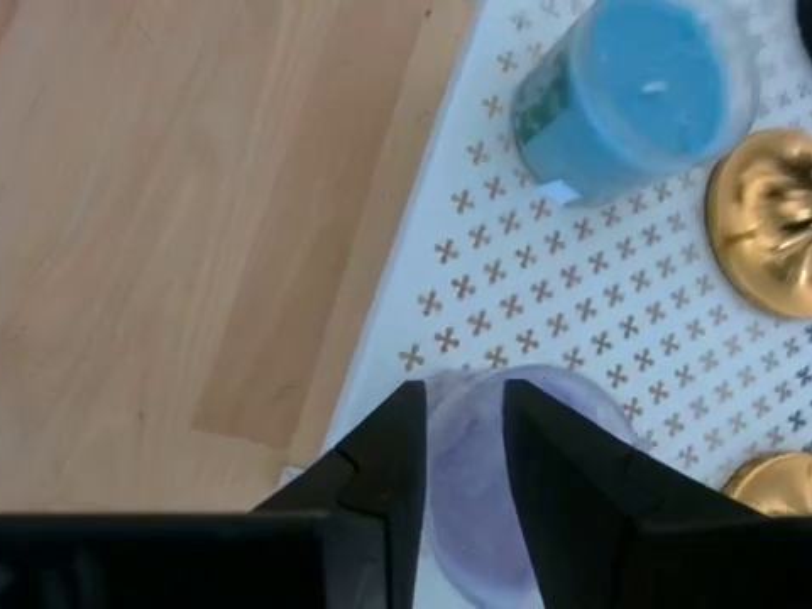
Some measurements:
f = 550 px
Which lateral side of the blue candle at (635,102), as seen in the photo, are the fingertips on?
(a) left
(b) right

a

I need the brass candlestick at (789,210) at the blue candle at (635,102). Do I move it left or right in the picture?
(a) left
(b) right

a

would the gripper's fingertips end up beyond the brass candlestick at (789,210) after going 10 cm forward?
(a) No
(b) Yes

b

